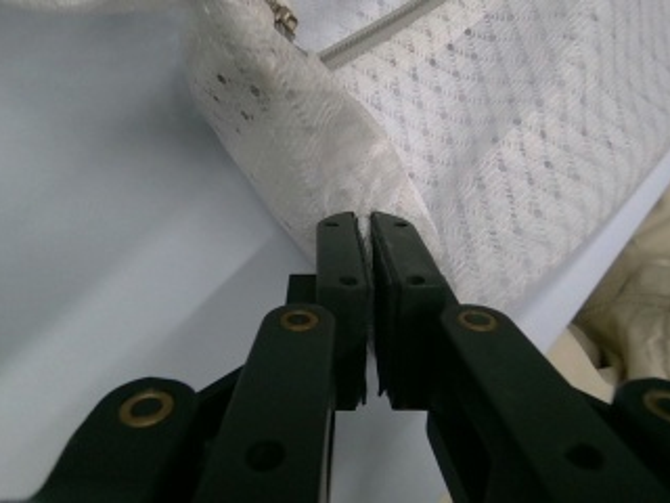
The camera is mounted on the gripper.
What's the distance from my viewpoint to pixel (447, 195) (cm)? 12.5 centimetres
How far away does pixel (637, 369) sit from the point where this was shot (cm)? 17.1 centimetres
What's the camera's distance to pixel (145, 122) (cm)? 11.2 centimetres
What depth would a depth sensor at the camera report for pixel (526, 288) (cm)? 12.6 centimetres
What is the range offset of pixel (666, 267) behind pixel (413, 401) (cm)? 14.3 centimetres
If I drew a straight line from pixel (637, 369) to pixel (413, 401), how long would it be (cm)? 14.2 centimetres
From where this photo was taken, how far away is pixel (208, 321) (cm)? 10.7 centimetres
